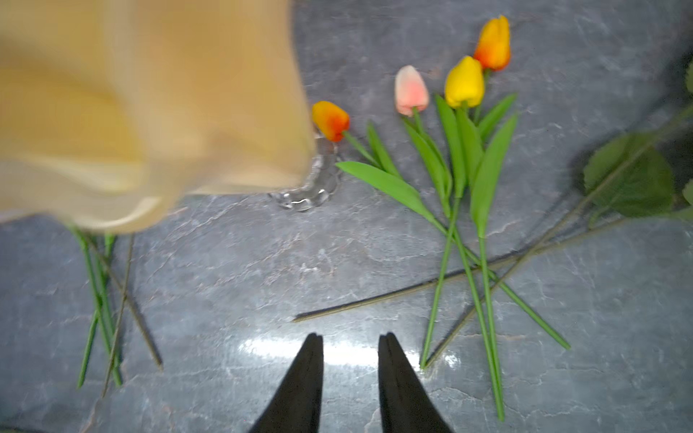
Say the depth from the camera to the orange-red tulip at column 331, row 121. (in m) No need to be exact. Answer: 0.25
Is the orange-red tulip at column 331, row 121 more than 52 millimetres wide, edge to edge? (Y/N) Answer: N
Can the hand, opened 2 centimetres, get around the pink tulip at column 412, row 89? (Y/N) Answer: N
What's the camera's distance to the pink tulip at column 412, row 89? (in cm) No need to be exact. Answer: 25
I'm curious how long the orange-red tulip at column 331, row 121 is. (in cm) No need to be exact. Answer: 4
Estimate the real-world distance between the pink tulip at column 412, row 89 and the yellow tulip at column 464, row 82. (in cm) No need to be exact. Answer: 5
